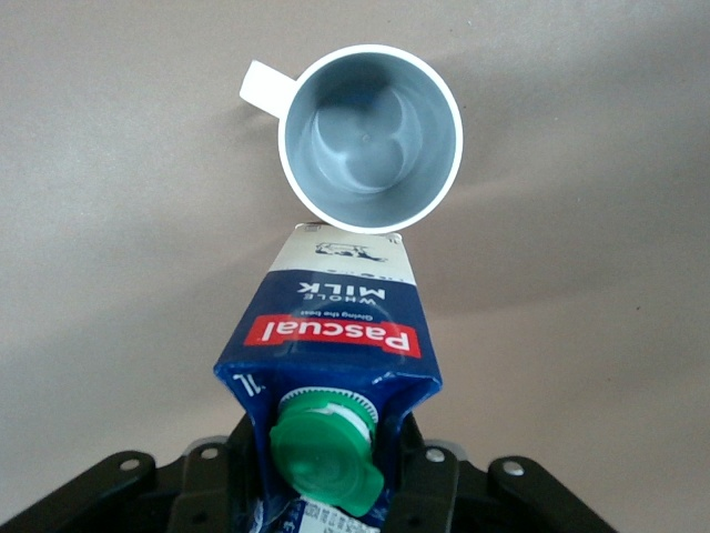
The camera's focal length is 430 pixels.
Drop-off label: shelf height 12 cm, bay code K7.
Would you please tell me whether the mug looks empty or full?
It looks empty.
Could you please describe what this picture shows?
A black gripper holds a blue and white Pascual milk carton with a green cap next to a white mug on a plain greyish-beige surface.
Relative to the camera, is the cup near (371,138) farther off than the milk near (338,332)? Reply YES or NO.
YES
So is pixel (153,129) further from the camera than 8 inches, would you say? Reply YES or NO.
YES
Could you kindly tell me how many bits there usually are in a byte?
Eight bits.
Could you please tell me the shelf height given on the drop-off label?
The shelf height on the label is 12 cm.
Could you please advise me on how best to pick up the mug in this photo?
Hold it by its handle and keep it level as you lift it.
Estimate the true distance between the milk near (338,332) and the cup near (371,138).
7 inches
